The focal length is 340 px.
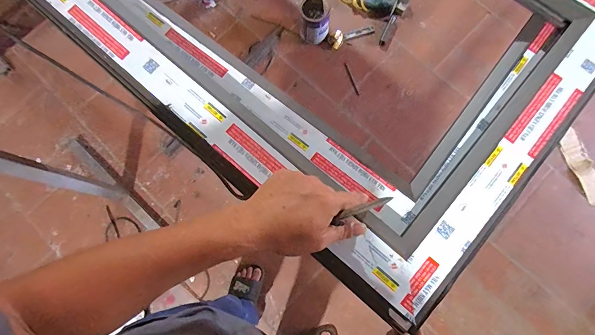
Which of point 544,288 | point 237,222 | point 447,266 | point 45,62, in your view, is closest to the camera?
point 237,222

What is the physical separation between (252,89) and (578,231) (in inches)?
57.17

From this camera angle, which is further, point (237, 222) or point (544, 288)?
point (544, 288)

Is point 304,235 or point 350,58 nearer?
point 304,235

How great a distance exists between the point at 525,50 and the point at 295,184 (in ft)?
1.398

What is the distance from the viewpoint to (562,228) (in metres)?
1.322

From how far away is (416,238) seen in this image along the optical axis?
423mm

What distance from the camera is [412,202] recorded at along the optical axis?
1.551 feet

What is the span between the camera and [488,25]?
151.1 centimetres

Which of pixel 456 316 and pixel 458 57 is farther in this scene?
pixel 458 57

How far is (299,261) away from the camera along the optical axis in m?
1.294

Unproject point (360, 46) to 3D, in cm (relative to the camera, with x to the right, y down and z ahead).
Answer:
(27.8, -53.3, 151.0)

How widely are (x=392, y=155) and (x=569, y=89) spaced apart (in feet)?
2.997

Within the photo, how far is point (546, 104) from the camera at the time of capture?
453 millimetres

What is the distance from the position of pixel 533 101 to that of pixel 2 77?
1.789 metres

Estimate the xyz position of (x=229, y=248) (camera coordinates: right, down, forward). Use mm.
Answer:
(-68, 80, 341)

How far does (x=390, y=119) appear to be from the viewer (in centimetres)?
142.3

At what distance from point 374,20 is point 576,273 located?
1268mm

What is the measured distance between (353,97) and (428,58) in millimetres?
383

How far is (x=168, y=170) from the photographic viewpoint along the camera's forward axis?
54.10 inches

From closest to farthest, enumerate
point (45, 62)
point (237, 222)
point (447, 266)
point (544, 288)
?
point (237, 222)
point (447, 266)
point (544, 288)
point (45, 62)

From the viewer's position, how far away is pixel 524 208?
133.8 centimetres

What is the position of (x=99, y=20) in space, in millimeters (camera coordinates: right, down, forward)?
(-285, -211, 492)
